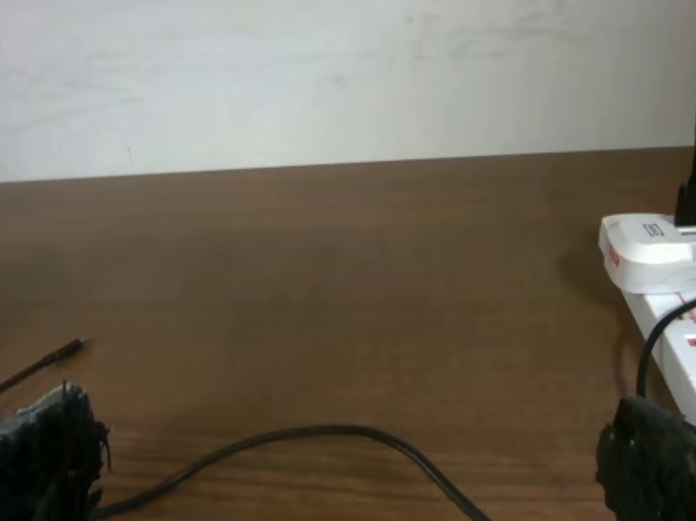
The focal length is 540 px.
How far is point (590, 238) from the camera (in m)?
0.448
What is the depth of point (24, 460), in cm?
7.6
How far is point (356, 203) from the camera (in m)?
0.544
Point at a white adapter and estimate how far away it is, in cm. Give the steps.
Location: (665, 258)
Endpoints: (667, 216), (667, 292)
Span in pixels = 292 - 216 = 76 px
Physical span ≈ 5.0 cm
Depth = focal length × physical span / span in pixels = 540 × 5.0 / 76 = 35.5 cm
